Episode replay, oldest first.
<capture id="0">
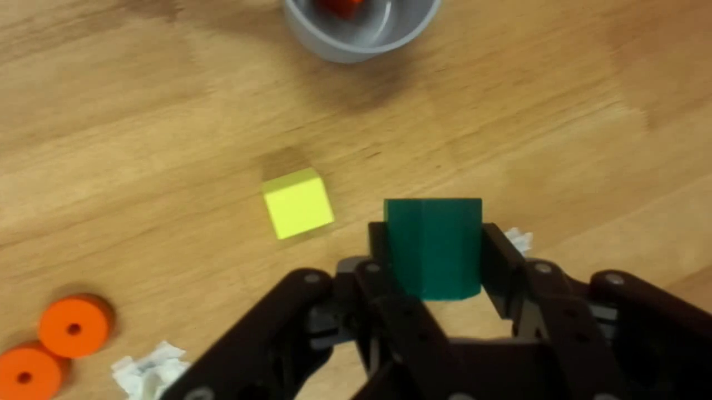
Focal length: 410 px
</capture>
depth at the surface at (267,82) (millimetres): 253
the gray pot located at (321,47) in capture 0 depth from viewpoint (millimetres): 220
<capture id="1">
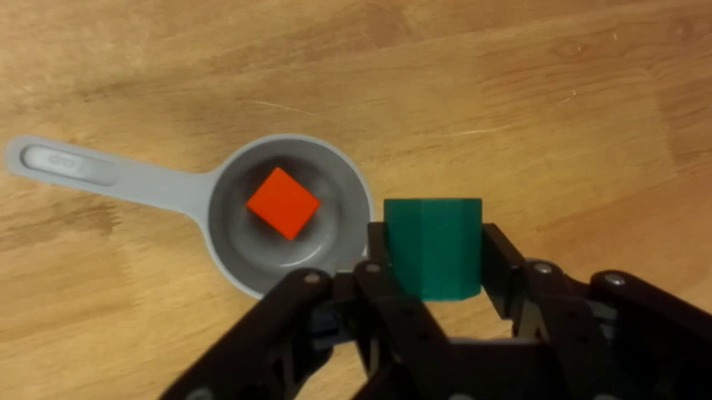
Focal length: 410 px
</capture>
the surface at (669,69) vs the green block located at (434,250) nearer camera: green block located at (434,250)
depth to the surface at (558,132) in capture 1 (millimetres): 322
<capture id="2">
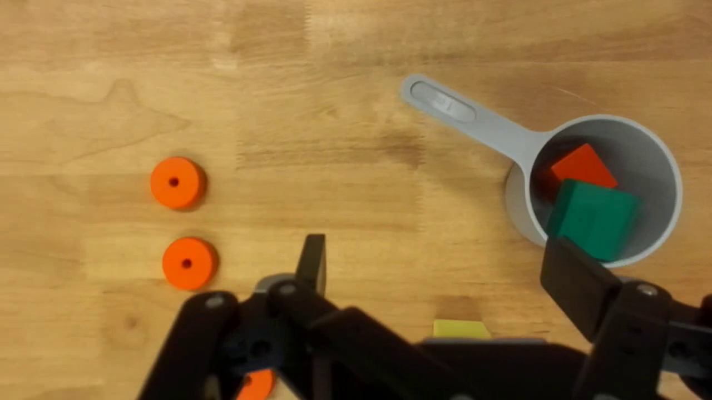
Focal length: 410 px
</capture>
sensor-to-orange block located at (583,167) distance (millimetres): 251
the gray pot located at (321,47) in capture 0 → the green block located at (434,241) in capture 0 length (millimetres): 128
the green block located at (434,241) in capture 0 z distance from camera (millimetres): 156
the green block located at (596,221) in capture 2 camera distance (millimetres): 219
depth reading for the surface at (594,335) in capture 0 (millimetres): 89
